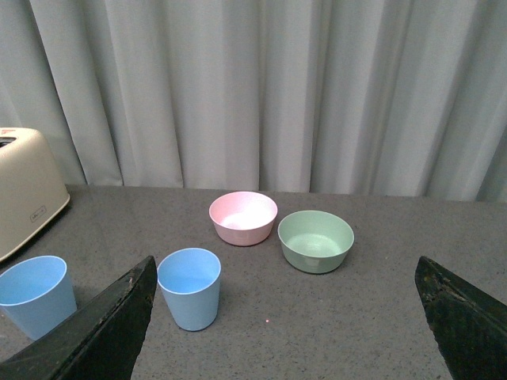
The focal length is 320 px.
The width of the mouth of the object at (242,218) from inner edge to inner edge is 11.5 centimeters.
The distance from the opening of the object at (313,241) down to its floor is 4.2 centimeters.
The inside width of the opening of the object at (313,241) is 11.2 centimeters.
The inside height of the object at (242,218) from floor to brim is 4.4 centimeters.
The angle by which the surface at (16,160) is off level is 83 degrees.
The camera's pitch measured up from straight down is 61 degrees.
